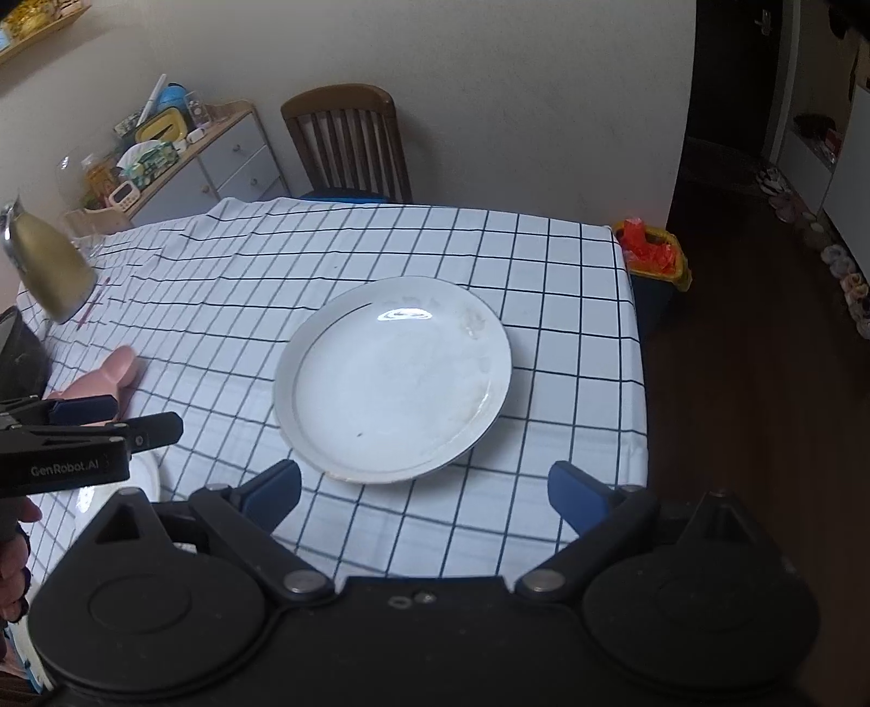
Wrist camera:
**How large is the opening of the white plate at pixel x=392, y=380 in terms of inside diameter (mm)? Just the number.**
192

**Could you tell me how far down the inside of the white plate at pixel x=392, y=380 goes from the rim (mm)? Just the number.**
32

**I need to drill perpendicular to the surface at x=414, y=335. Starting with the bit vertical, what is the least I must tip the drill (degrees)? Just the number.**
15

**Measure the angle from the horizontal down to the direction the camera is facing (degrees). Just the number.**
53

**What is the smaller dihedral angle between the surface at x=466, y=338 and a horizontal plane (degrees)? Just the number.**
33

